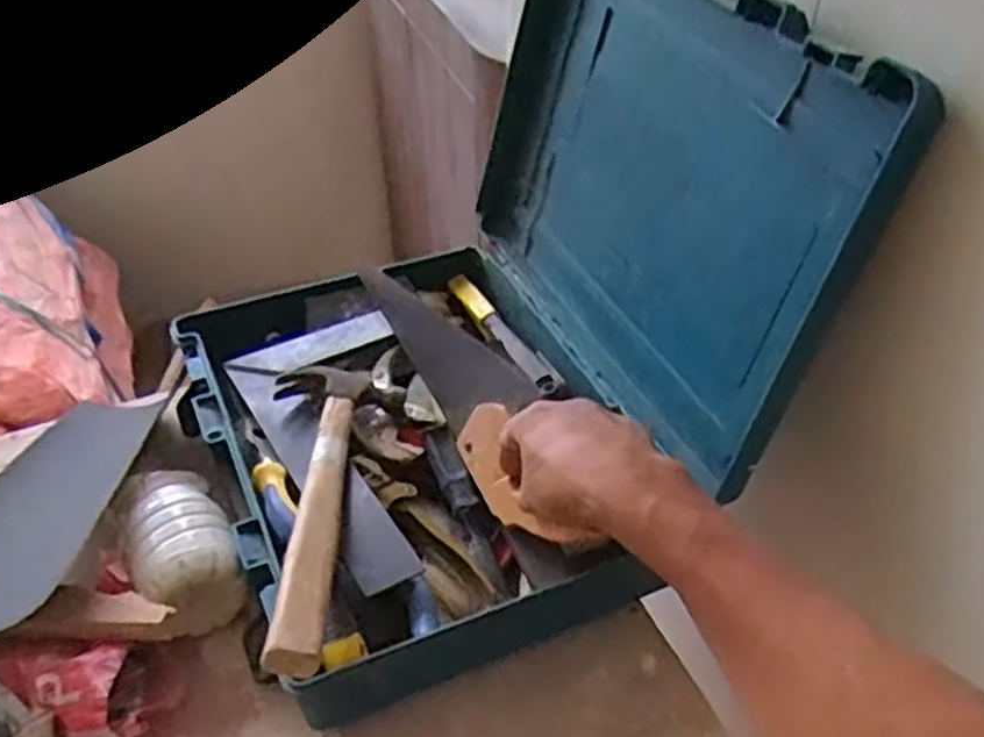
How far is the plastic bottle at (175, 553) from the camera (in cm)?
61.9
